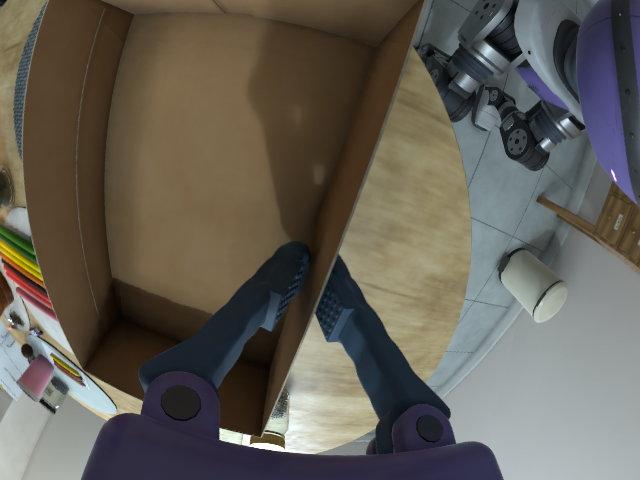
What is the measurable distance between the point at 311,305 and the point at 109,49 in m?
0.179

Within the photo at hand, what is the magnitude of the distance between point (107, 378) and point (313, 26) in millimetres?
266

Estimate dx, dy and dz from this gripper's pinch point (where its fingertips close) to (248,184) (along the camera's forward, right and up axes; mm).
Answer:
(2, -33, 45)

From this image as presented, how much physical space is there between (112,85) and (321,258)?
165mm

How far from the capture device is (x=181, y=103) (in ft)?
0.375

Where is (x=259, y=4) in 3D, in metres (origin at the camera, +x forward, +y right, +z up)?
(0.080, -0.027, 0.107)

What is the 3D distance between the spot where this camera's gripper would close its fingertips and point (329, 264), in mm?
54

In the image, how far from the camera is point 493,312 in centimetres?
134.9

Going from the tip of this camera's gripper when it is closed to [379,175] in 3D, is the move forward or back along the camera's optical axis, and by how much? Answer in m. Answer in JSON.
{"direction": "forward", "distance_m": 0.073}

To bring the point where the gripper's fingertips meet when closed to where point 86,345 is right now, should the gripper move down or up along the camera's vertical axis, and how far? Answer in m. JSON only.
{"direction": "down", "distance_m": 0.067}

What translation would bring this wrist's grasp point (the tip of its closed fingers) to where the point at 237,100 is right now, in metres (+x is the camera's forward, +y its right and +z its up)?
(-0.019, -0.036, 0.087)

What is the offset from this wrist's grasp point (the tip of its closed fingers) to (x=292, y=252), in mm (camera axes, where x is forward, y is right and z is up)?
(-18, -6, 9)

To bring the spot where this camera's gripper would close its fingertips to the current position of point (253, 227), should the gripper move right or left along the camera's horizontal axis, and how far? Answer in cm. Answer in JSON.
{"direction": "left", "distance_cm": 3.2}

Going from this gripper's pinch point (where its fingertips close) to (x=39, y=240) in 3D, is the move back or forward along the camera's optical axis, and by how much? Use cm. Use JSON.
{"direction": "back", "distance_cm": 5.6}

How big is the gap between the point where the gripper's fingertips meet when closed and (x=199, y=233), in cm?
7.2

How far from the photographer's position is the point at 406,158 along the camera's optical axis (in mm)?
202

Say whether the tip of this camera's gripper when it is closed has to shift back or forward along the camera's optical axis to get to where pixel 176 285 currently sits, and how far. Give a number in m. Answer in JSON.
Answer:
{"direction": "forward", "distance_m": 0.031}

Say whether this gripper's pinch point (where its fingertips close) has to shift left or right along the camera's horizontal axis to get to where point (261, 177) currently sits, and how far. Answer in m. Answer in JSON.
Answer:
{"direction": "left", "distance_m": 0.025}

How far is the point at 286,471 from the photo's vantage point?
0.097 feet

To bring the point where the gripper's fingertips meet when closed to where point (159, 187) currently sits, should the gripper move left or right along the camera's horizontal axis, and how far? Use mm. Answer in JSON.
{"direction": "left", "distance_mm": 92}
